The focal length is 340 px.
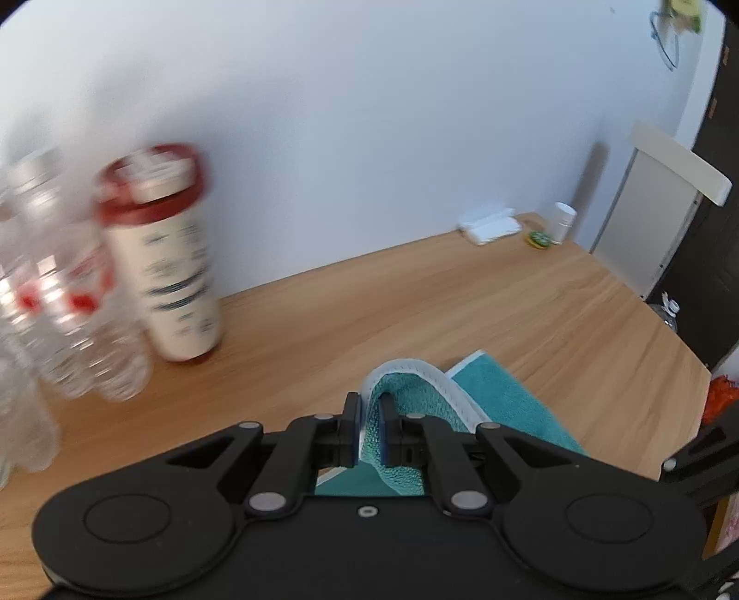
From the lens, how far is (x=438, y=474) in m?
0.07

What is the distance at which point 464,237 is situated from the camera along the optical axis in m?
0.54

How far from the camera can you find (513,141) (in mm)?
450

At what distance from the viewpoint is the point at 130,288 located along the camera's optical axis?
0.677ft

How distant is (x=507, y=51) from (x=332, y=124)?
0.27 meters

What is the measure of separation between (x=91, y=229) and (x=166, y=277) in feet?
0.24

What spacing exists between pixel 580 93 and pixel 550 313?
1.420ft

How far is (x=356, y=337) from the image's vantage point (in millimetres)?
367

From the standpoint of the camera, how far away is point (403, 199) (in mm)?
417

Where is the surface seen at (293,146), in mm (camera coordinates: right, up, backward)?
(-68, 150, -286)

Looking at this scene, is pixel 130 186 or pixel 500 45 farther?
pixel 500 45

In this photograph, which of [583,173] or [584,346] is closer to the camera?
[584,346]

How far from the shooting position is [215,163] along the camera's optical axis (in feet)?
0.83

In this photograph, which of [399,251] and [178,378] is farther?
[399,251]

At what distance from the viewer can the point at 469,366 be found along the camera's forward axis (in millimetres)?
341

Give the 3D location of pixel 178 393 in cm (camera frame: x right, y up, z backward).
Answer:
(-18.0, -7.9, -28.7)

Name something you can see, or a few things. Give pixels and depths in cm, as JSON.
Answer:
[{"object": "flat white pack", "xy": [492, 226], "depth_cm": 54.5}, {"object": "white wall", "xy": [369, 138], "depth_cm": 32.5}, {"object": "red lid", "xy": [154, 212], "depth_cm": 17.7}, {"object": "small white jar", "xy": [563, 223], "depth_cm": 53.1}]

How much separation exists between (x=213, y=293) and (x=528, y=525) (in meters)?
0.28
